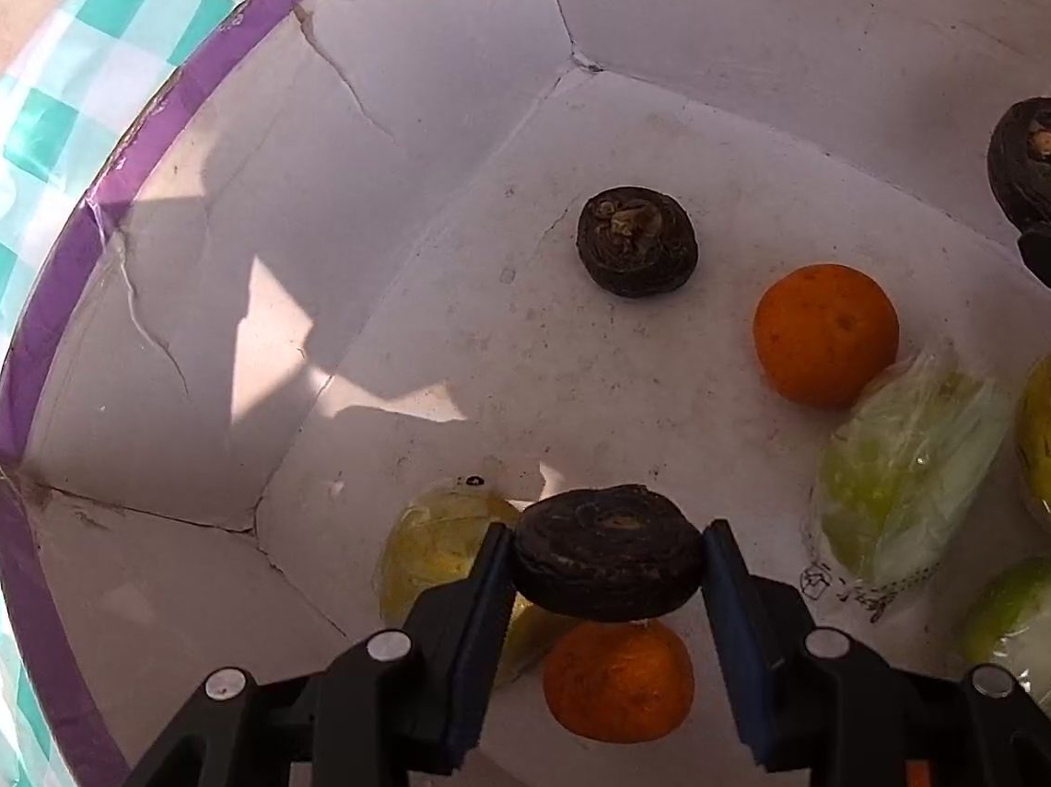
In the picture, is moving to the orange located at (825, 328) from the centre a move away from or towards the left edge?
away from
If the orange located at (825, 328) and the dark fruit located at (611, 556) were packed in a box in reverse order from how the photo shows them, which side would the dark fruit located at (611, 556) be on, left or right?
right
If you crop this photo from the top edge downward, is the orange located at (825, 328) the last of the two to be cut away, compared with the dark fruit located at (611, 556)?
no
